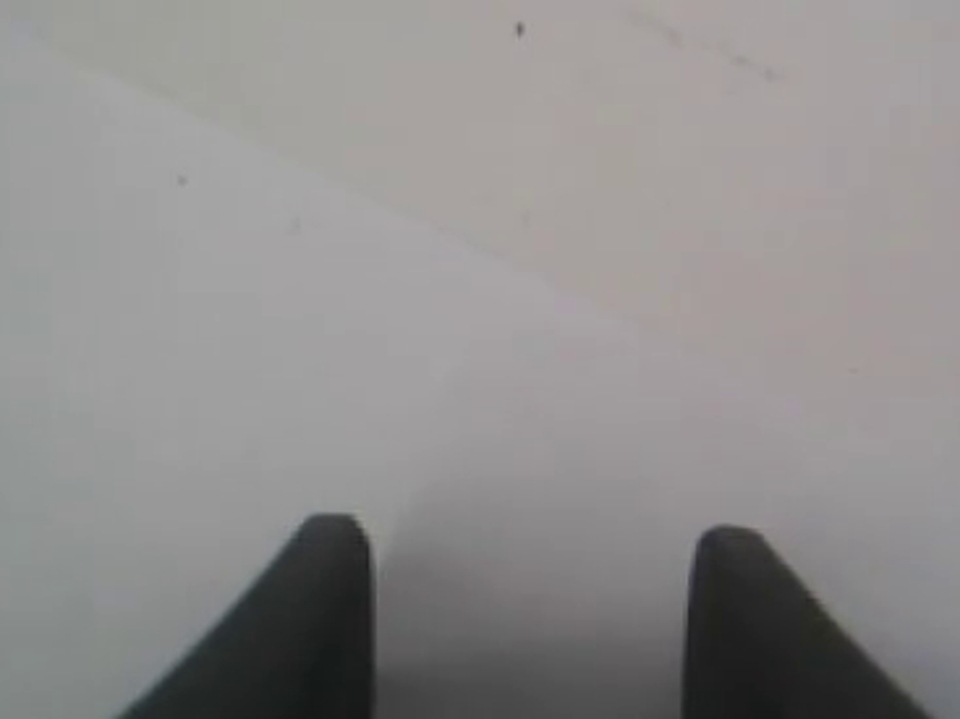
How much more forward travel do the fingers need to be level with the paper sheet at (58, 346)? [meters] Around 0.035 m to go.
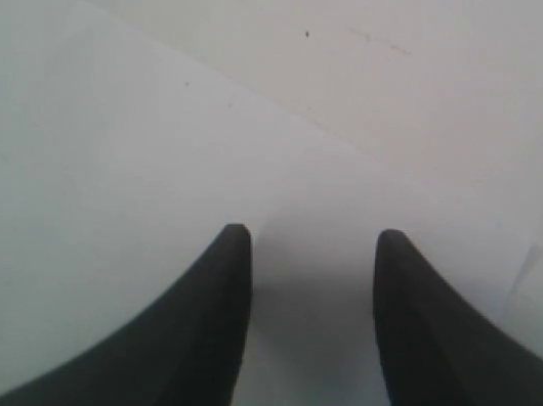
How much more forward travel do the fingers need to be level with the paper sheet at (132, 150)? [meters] Around 0.037 m to go.
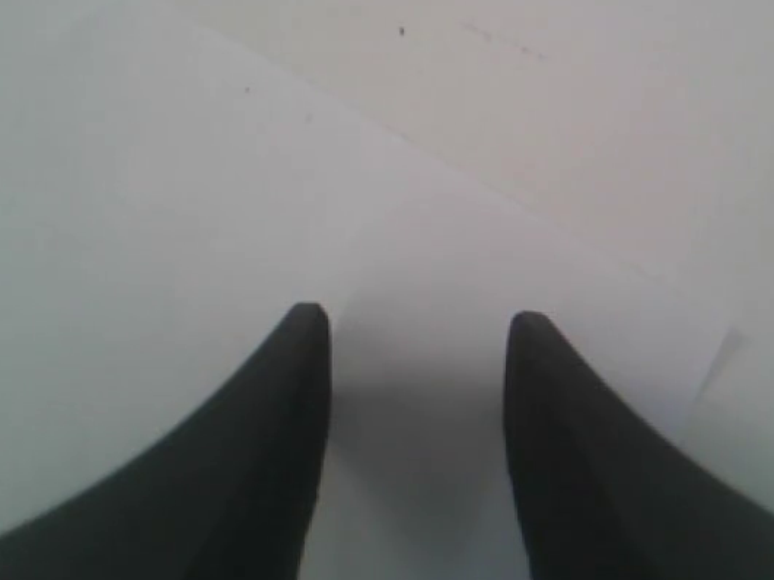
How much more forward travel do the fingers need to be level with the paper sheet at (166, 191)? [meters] Around 0.037 m to go.
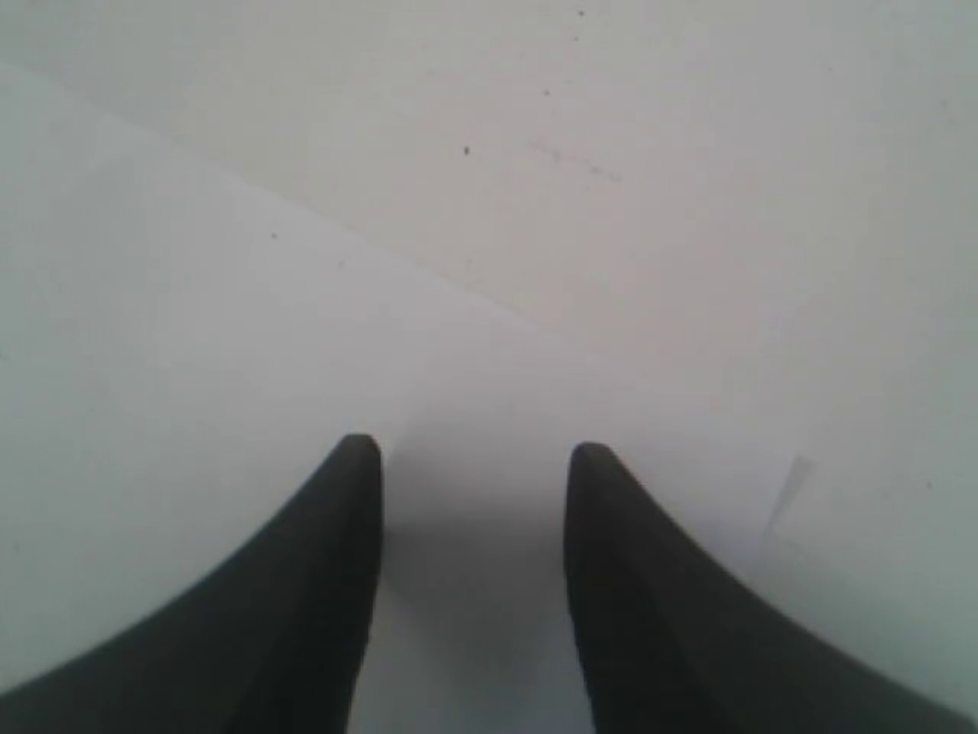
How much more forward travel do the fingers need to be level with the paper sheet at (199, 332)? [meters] Around 0.036 m to go.
